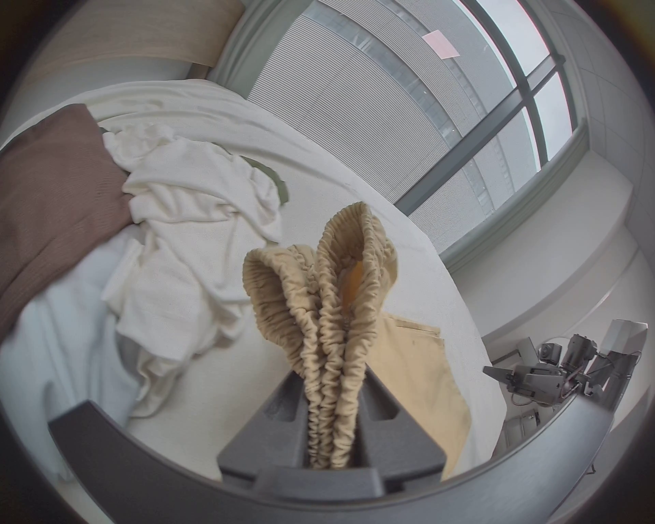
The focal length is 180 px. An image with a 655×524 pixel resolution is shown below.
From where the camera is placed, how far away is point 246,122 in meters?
0.418

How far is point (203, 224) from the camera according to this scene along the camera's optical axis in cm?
11.7

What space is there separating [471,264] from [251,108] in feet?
7.131

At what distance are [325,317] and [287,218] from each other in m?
0.243

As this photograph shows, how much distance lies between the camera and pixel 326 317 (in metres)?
0.061

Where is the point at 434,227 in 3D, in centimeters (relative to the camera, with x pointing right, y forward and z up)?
(100.5, 148.3, 32.9)

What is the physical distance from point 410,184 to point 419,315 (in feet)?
3.876

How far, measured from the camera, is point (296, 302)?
2.38 inches

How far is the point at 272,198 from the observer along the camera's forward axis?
0.223 metres

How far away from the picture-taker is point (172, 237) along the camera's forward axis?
9.5 centimetres

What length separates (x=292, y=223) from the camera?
10.84 inches

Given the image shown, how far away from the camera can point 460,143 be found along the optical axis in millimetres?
964

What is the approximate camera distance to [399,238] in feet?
2.129

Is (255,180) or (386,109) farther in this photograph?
(386,109)

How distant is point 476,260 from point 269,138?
2.045 metres

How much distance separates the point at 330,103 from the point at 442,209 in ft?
4.048

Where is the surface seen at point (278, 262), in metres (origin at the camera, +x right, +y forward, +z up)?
(-0.019, 0.067, 0.000)

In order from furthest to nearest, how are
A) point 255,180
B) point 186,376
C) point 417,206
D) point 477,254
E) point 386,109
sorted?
1. point 477,254
2. point 417,206
3. point 386,109
4. point 255,180
5. point 186,376

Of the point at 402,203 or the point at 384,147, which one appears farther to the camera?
the point at 402,203

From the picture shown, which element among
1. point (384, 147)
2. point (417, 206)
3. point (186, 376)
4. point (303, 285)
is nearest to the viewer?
point (303, 285)

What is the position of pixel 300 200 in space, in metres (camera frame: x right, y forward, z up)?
(-0.053, 0.336, 0.124)

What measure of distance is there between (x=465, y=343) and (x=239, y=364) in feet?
2.338

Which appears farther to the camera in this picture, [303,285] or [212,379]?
[212,379]
